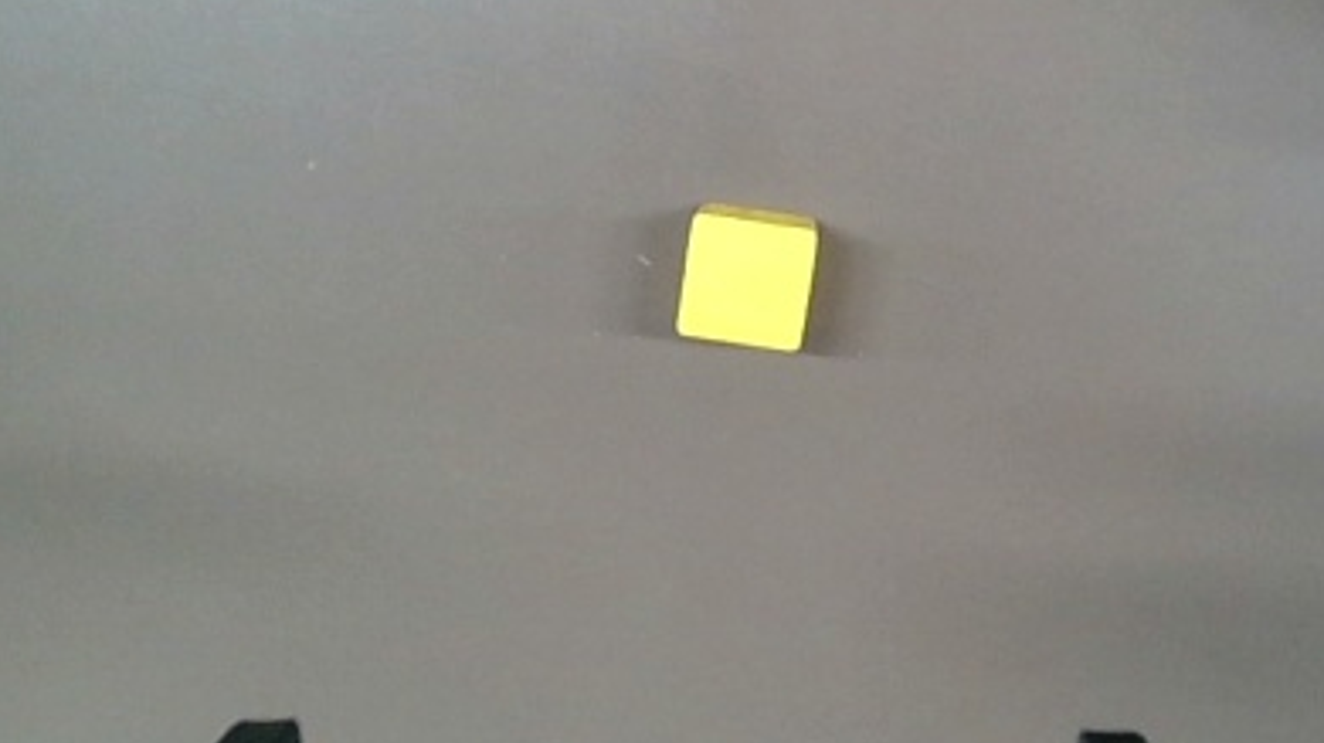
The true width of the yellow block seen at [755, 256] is 4.8 centimetres.
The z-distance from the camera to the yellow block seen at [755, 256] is 51.6 centimetres.
